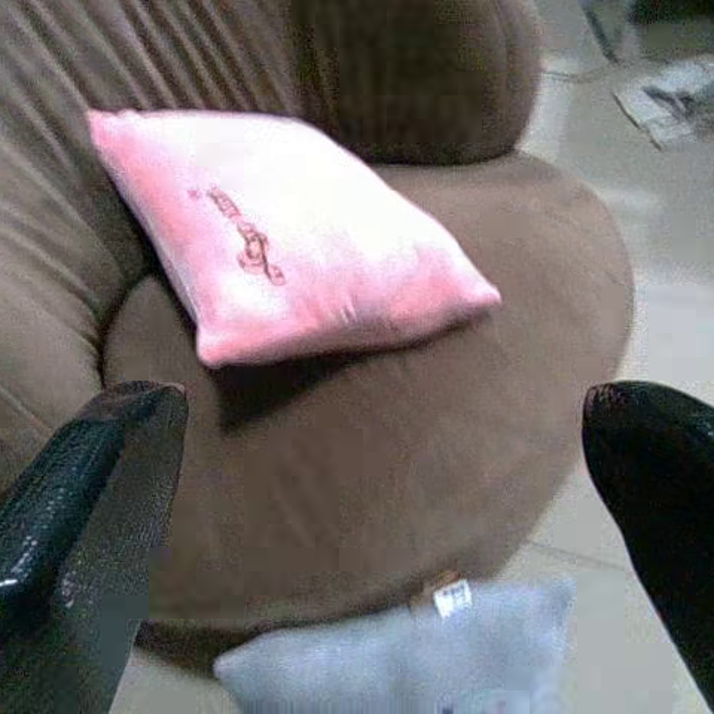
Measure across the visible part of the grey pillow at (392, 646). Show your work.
True span ≈ 24.6 cm
Endpoints: (241, 646), (565, 646)
Span in the image = 565 − 241 = 324 px
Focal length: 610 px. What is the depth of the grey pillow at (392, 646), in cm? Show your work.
Distance from the camera = focal length × true span ÷ span in the image = 610 × 24.6 ÷ 324 = 46.3 cm
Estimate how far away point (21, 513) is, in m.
0.063
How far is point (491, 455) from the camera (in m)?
0.503
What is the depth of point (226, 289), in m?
0.435
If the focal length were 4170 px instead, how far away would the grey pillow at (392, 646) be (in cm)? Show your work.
Distance from the camera = focal length × true span ÷ span in the image = 4170 × 24.6 ÷ 324 = 316.6 cm
